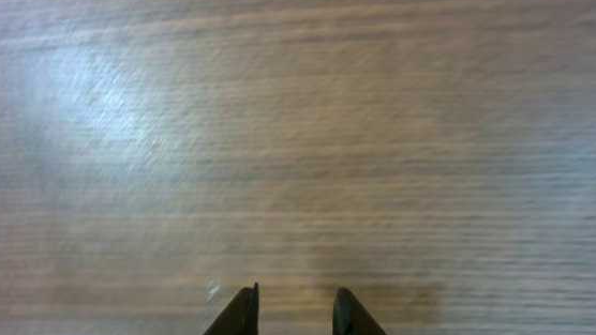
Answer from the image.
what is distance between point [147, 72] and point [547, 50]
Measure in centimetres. 14.2
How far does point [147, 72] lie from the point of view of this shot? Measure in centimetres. 12.8
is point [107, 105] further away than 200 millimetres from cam no
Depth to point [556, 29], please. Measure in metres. 0.121
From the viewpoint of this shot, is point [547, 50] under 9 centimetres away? no
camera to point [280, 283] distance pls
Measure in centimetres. 13.3
